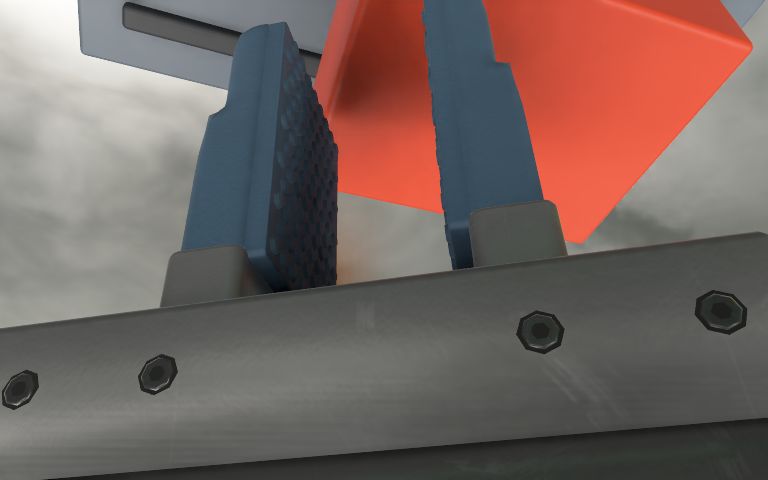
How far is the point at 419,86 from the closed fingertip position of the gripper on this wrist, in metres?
0.020

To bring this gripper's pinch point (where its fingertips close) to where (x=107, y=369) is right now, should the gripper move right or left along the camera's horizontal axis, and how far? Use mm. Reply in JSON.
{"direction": "left", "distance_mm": 31}

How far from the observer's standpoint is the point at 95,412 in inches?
2.69

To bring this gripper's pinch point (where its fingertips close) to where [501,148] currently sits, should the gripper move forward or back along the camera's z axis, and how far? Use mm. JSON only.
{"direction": "back", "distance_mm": 42}

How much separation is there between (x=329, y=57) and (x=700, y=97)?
0.312ft

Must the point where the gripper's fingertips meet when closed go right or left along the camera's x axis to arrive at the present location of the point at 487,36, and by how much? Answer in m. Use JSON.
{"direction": "right", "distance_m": 0.019}

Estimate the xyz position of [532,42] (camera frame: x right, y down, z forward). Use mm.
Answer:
(33, -44, 136)

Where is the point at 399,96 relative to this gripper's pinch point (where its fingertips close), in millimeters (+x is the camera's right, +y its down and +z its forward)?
(6, -1, 19)

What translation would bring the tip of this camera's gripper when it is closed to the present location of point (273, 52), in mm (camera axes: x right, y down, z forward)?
(-18, 0, -18)

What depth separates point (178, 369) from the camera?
0.069 metres

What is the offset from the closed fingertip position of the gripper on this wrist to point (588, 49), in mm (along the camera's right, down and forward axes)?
(48, -10, 10)

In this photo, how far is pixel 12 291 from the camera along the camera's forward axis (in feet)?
1.258

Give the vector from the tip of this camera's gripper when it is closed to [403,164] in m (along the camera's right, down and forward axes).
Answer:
(0.007, 0.013, 0.036)

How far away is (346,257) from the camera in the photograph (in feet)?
1.190

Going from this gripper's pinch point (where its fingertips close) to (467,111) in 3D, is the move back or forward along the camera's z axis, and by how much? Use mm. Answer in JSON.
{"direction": "back", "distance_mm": 37}

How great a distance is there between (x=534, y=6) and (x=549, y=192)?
58mm

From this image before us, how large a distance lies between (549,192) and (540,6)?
0.058 meters

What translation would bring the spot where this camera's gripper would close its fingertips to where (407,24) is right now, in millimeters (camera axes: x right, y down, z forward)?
(7, -14, 5)

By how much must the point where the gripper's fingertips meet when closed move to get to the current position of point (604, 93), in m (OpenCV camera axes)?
(0.055, -0.002, 0.019)

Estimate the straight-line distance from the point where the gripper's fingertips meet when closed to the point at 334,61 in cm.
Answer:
2.9
